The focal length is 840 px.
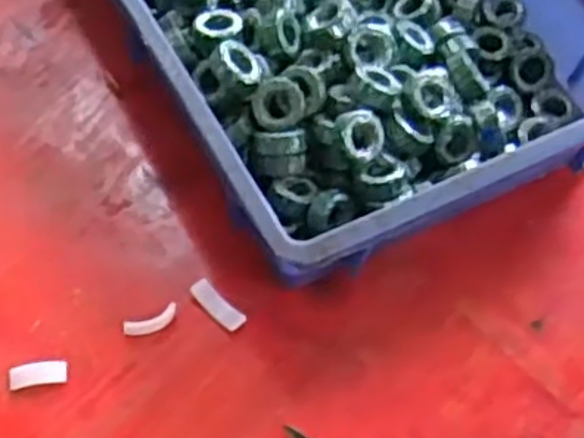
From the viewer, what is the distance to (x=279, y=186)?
517 mm

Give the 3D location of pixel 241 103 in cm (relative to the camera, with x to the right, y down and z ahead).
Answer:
(-3.3, -6.9, 52.8)

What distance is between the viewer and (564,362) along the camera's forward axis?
0.534m

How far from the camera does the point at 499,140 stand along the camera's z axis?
0.545 metres

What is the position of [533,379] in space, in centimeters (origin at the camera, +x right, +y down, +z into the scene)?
(14.6, 10.1, 52.7)

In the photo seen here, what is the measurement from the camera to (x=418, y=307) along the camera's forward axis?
549mm

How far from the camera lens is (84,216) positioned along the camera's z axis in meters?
0.547

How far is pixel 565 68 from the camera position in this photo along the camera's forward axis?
62.6 cm

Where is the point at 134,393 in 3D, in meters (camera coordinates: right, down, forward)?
(-0.095, 0.104, 0.489)

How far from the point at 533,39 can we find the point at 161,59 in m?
0.282

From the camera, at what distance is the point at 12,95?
0.584 metres

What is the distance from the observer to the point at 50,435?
1.552ft

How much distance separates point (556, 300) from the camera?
21.77 inches
